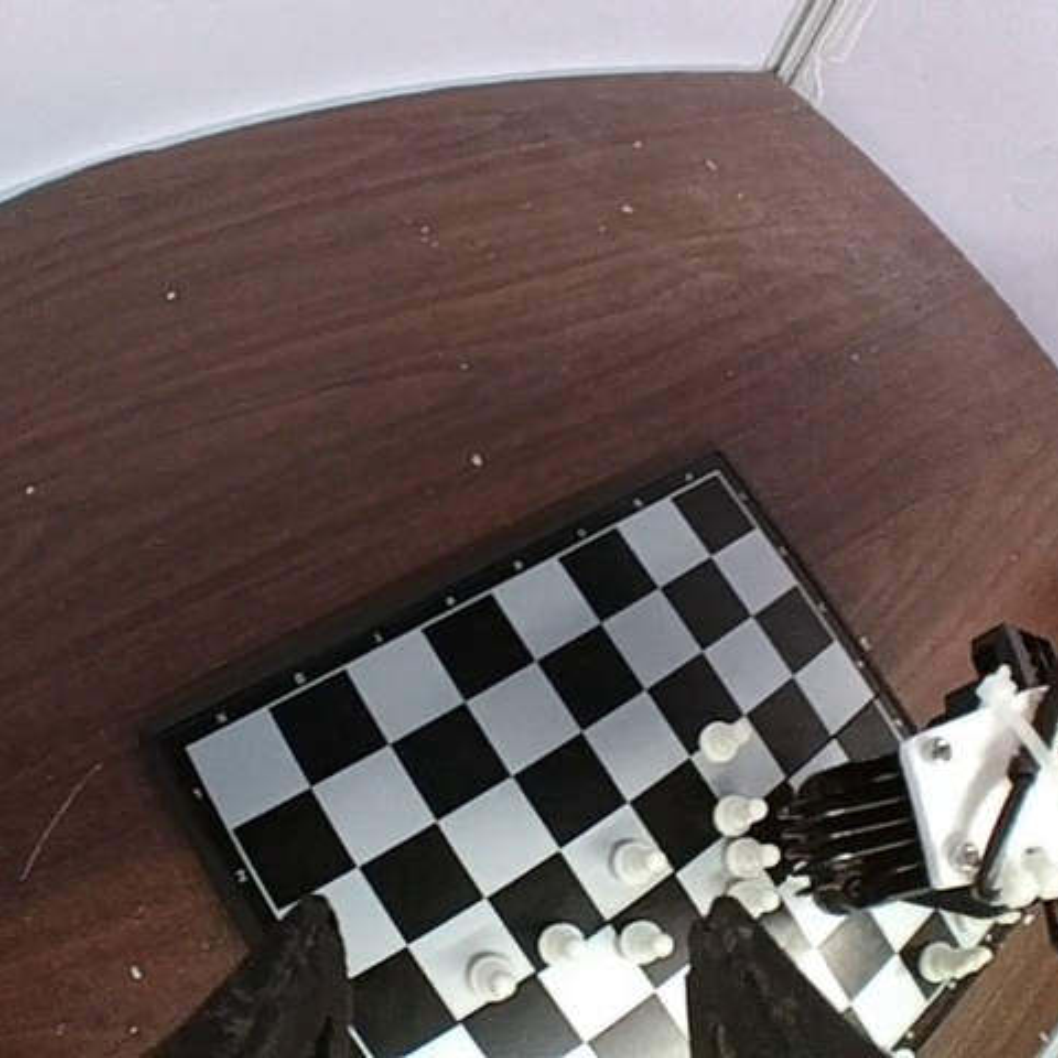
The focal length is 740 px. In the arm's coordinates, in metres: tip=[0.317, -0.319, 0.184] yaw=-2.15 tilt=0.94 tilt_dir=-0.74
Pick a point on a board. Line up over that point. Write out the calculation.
Board: at (514, 752)
Going straight down, the gripper lands at: (416, 924)
Gap right in the picture ≈ 0.033 m
Gap up in the picture ≈ 0.062 m
Picture right, in the arm's axes = (cos(yaw), sin(yaw)) = (cos(-2.15), sin(-2.15)) = (-0.547, -0.837)
Picture up, in the arm's axes = (-sin(yaw), cos(yaw)) = (0.837, -0.547)
Move = gap right × picture right + gap up × picture up = 0.033 × (-0.547, -0.837) + 0.062 × (0.837, -0.547) = (0.034, -0.062) m
New position = tip + move = (0.317, -0.319) + (0.034, -0.062) = (0.351, -0.381) m
Distance to move = √(0.034² + (-0.062)²) = 0.071 m
Lined up already (within 0.02 m)? 0.071 ≥ 0.02, so no
